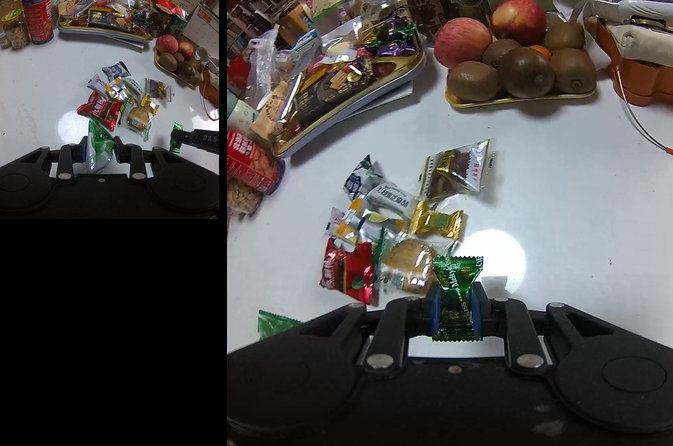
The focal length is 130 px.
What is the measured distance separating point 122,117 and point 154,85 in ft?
0.40

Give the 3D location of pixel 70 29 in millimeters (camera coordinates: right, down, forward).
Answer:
(-105, -222, 284)

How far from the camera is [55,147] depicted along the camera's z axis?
0.23 metres

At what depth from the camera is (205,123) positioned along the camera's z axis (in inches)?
13.41

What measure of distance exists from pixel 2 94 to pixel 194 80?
1.857 feet

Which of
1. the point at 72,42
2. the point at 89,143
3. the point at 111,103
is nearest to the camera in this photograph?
the point at 89,143

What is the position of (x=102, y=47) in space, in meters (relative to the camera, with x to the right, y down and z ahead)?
(-0.018, -0.181, 0.339)

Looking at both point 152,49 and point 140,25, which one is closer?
point 140,25

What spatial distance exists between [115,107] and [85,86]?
0.09 m

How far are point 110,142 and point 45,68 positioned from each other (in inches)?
10.35

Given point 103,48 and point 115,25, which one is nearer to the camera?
point 115,25

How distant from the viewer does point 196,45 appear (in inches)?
14.55

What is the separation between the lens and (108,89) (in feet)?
0.88

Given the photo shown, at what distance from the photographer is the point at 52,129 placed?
9.36 inches

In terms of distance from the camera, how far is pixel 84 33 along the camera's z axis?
305mm

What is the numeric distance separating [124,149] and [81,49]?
1.016 feet

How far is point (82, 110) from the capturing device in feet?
0.82

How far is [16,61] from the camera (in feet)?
0.87

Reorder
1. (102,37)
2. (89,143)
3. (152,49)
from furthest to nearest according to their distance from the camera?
(152,49)
(102,37)
(89,143)

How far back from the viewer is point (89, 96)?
0.919ft

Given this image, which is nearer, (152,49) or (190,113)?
(190,113)

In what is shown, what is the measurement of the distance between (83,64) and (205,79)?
0.43 meters

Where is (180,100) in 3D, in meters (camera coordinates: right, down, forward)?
(0.219, -0.027, 0.340)
